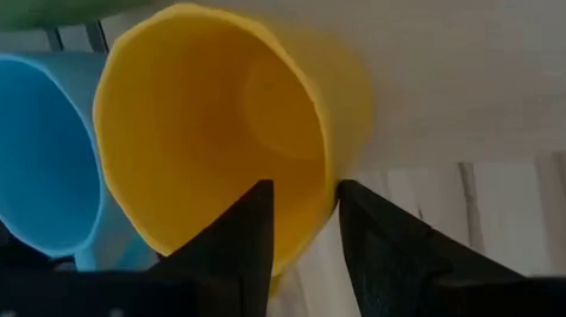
To line the gripper up with the orange mug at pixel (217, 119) in its own frame, it must move 0.5 centimeters up.
The approach-axis offset between the TCP and the orange mug is 6.0 centimeters.
